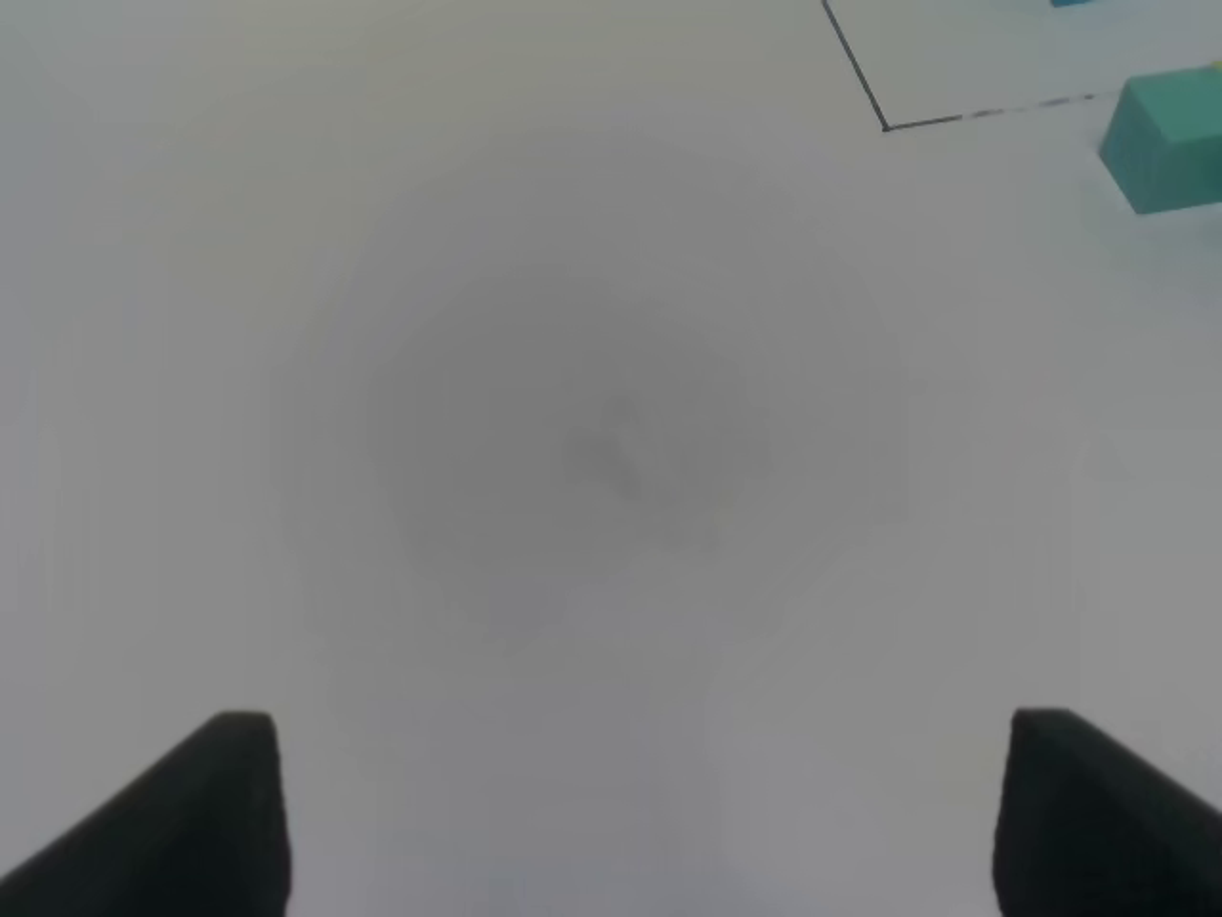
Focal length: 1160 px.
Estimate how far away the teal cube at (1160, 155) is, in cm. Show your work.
Actual size ≈ 5.6 cm
Edges: (1160, 73), (1160, 211)
Size in pixels = 211 − 73 = 138 px
Distance from the camera = focal length × actual size ÷ size in pixels = 1160 × 5.6 ÷ 138 = 47.1 cm
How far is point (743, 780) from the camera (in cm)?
35.3
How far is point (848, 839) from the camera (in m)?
0.342
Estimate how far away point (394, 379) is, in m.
0.451
